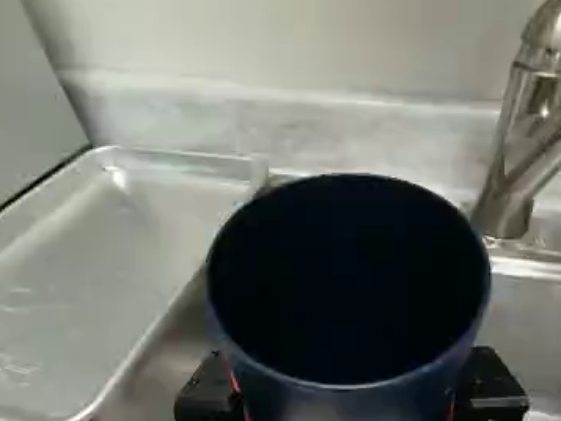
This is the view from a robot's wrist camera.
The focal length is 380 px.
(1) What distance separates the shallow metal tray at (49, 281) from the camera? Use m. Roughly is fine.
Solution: 0.37 m.
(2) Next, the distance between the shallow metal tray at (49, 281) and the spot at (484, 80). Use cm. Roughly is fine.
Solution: 46 cm.
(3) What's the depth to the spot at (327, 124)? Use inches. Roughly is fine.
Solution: 17 in.
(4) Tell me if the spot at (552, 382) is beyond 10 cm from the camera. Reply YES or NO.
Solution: YES.
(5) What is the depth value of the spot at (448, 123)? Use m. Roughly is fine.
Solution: 0.39 m.
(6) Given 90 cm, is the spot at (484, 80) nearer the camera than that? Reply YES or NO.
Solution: YES.
